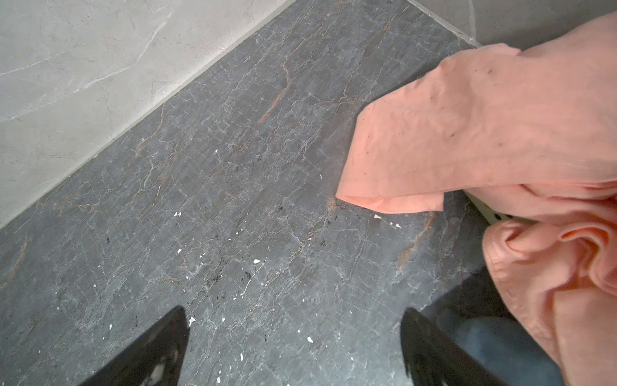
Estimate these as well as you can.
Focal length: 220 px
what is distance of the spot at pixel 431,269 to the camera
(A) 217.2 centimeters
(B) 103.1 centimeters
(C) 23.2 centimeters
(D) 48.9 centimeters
C
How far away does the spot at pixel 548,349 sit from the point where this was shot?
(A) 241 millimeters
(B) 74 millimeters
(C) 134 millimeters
C
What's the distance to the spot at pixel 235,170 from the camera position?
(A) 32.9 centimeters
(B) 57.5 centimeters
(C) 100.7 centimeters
A
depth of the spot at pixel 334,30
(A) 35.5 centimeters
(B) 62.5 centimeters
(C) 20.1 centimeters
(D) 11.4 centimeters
A
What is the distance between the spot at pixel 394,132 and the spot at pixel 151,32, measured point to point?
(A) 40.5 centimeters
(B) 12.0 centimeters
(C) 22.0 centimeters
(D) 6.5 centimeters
A
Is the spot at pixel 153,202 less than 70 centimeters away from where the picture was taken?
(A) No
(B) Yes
B
